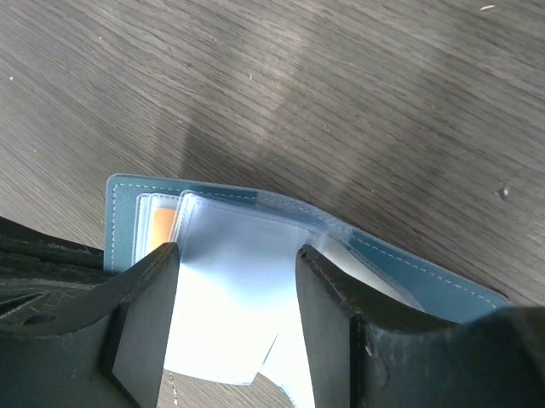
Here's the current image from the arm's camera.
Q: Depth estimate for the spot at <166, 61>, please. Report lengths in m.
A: 0.159
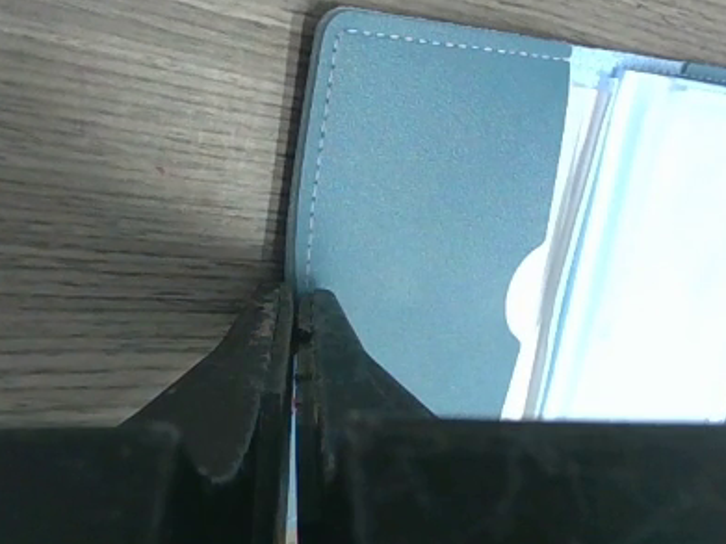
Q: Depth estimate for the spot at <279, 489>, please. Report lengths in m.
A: 0.095
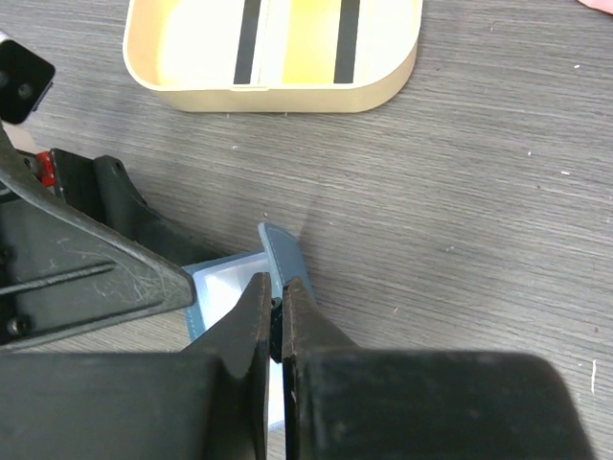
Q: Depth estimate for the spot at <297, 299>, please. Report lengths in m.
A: 0.114
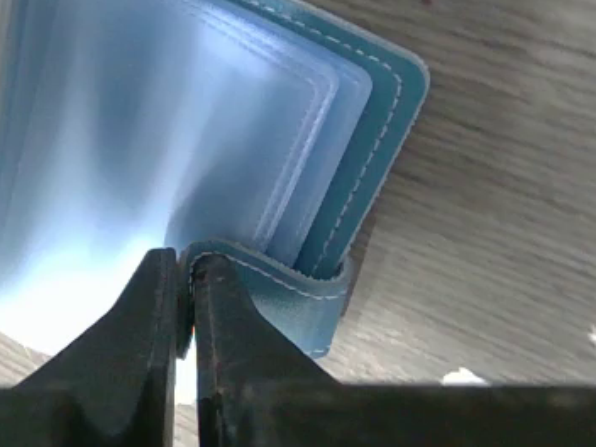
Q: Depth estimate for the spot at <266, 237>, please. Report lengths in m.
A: 0.153
